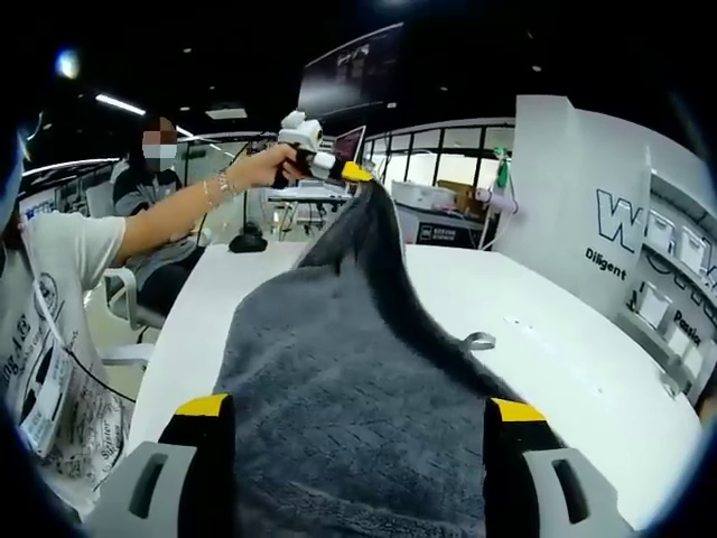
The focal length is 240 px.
Operator: Is the grey towel seen at (x=336, y=392) at less than 50 centimeters from the camera? True or false?
Robot: true
Operator: Can you tell how far pixel (x=255, y=181) is from the camera (centimetres)? A rough figure will do.
Robot: about 35 centimeters
Operator: Pixel (x=459, y=165) and pixel (x=196, y=146): which is further from the camera?
Robot: pixel (x=196, y=146)
Operator: distance from the grey towel seen at (x=336, y=392) to pixel (x=459, y=165) (centimetres)? A rough figure will do.
Robot: about 422 centimeters
